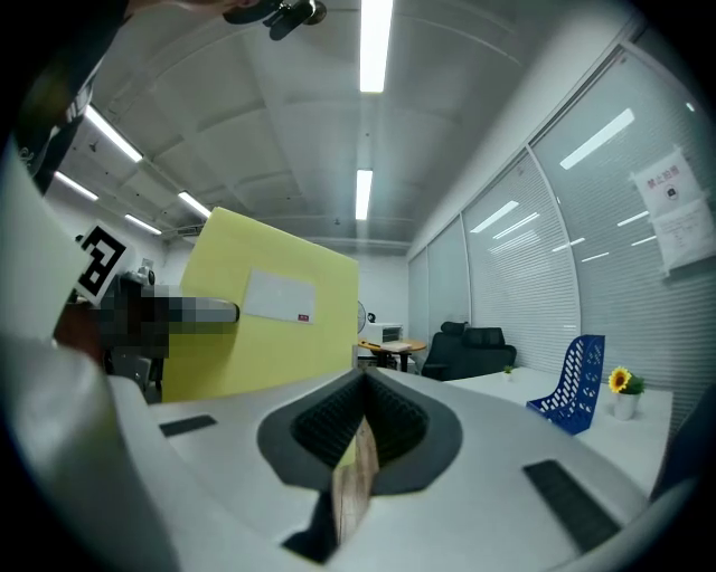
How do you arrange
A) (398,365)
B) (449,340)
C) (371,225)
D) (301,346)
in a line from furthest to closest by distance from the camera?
(371,225)
(398,365)
(449,340)
(301,346)

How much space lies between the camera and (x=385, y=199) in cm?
345.7

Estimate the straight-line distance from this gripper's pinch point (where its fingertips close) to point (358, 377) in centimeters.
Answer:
1.1

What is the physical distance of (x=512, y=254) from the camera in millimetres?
1099

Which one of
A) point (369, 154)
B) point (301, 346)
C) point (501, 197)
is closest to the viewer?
point (301, 346)

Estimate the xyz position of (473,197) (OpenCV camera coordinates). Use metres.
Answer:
(1.233, -0.982, 1.565)

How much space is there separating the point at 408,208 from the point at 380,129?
195.8 centimetres

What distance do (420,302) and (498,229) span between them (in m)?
2.047

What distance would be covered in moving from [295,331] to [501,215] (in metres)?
1.798

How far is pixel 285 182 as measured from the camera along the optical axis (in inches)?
119.02

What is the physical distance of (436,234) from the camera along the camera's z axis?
8.261 ft

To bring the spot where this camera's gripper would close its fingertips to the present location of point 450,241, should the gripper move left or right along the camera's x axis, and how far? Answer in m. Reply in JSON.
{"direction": "right", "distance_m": 1.199}

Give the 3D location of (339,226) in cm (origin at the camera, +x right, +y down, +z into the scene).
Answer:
(-63.8, -156.4, 433.3)

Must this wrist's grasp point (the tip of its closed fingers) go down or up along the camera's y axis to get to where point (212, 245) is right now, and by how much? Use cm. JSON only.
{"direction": "up", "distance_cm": 10.2}

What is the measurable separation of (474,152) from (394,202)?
220.4 centimetres

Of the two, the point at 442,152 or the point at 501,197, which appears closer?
the point at 501,197

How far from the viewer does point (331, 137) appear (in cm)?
212.2

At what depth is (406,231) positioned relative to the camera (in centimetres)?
423.0

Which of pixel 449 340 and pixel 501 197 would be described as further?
pixel 449 340

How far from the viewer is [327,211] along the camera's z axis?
12.908 ft

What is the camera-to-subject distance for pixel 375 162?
101.19 inches

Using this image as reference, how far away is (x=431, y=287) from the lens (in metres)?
2.677

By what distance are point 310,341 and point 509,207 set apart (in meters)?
1.749

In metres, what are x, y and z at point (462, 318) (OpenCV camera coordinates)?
(1.140, 0.395, 1.761)

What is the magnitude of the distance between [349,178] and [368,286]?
2425 mm

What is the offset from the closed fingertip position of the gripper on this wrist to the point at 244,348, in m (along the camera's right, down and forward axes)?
(-0.133, 0.021, 0.061)
